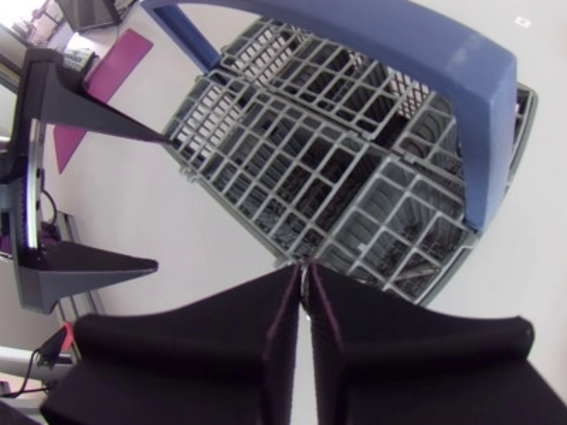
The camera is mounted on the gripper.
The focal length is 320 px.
Of the spot at (x=458, y=194) and the spot at (x=513, y=91), nearest the camera position is the spot at (x=513, y=91).
The distance separating the spot at (x=425, y=75) and the spot at (x=458, y=194) is roughly 8.5cm.
The distance between the camera and the spot at (x=323, y=105) comes out to 17.7cm.
The distance between the lens and the spot at (x=377, y=361) is 4.1cm.
In the real scene, the spot at (x=350, y=85) and the spot at (x=323, y=105) are separated by 2.1cm, point to point.
In camera coordinates, the spot at (x=350, y=85) has a depth of 17.6cm.
